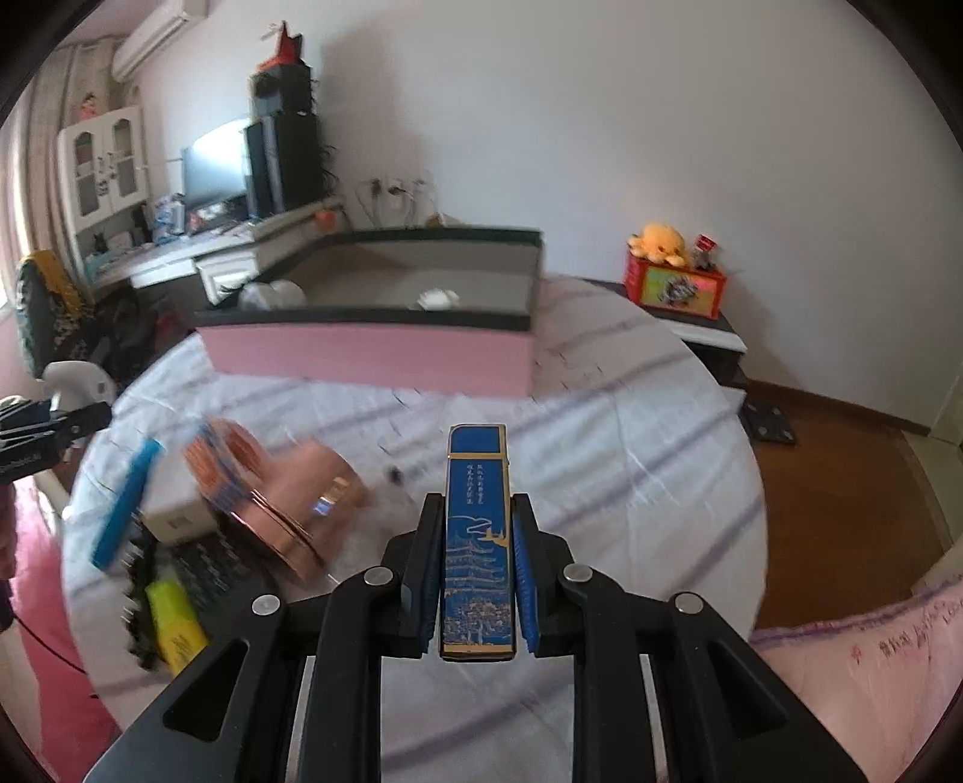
Operator: Which side of centre, right or left, is the only one the black remote is absent from?
Robot: Right.
Operator: Of two statements, 'the copper-coloured round tin at 289,506 is left of the centre' and 'the copper-coloured round tin at 289,506 is right of the centre', which is true, the second or the first?
Robot: The first.
Operator: Counting pixel columns from the left edge, does the red box at 673,286 come before the middle column?
Robot: No.
